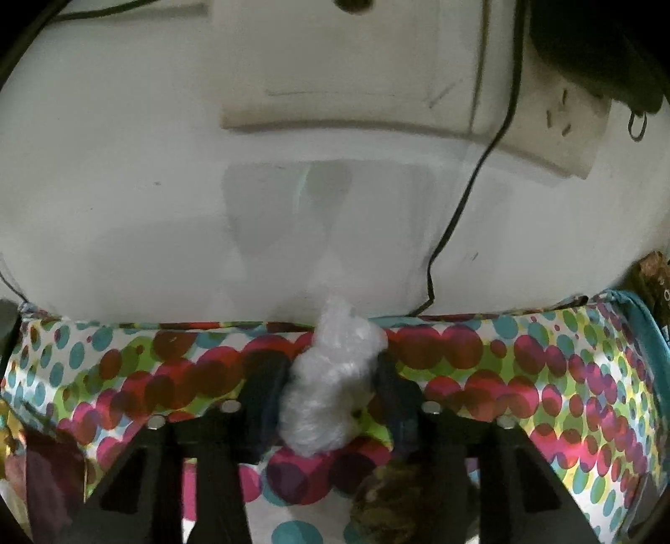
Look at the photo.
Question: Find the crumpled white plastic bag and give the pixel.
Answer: (329,383)

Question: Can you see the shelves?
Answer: no

